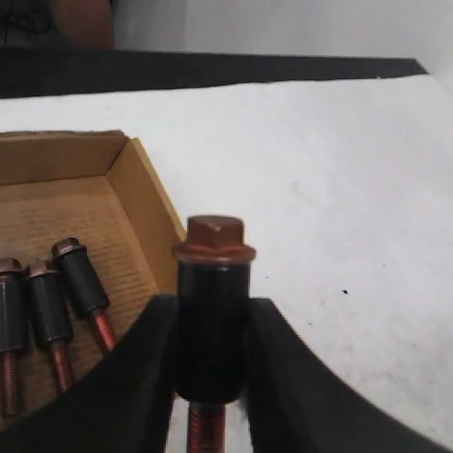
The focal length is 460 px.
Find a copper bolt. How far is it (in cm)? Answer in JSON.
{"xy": [60, 365], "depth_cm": 22.1}
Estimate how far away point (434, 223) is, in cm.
46.7
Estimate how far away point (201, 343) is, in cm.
10.7
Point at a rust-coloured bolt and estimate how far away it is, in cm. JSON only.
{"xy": [7, 304], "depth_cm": 21.8}
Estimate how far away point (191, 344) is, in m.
0.108
